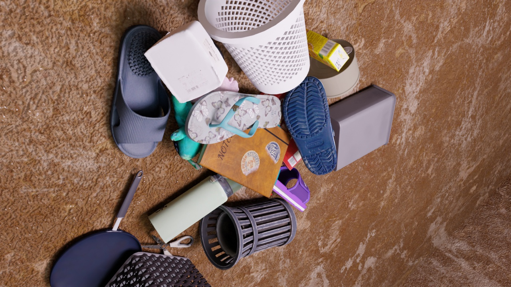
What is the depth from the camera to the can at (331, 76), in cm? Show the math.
Edges: (308, 76), (349, 42)
Real span across the view ≈ 12.9 cm
Apparent span = sqrt((349 - 308)^2 + (76 - 42)^2) = 53 px
Focal length ≈ 370 px
Distance from the camera = focal length * real span / apparent span = 370 * 12.9 / 53 = 90.1 cm
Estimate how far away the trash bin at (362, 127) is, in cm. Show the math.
Edges: (393, 93), (334, 170)
Real span across the view ≈ 29.0 cm
Apparent span = sqrt((393 - 334)^2 + (170 - 93)^2) = 97 px
Distance from the camera = focal length * real span / apparent span = 370 * 29.0 / 97 = 110.6 cm
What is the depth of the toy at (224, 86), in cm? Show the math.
Edges: (191, 101), (238, 89)
Real span across the view ≈ 10.3 cm
Apparent span = sqrt((238 - 191)^2 + (101 - 89)^2) = 49 px
Distance from the camera = focal length * real span / apparent span = 370 * 10.3 / 49 = 77.8 cm
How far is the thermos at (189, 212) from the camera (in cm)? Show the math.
Edges: (155, 230), (229, 179)
Real span across the view ≈ 21.6 cm
Apparent span = sqrt((229 - 155)^2 + (230 - 179)^2) = 90 px
Distance from the camera = focal length * real span / apparent span = 370 * 21.6 / 90 = 88.8 cm
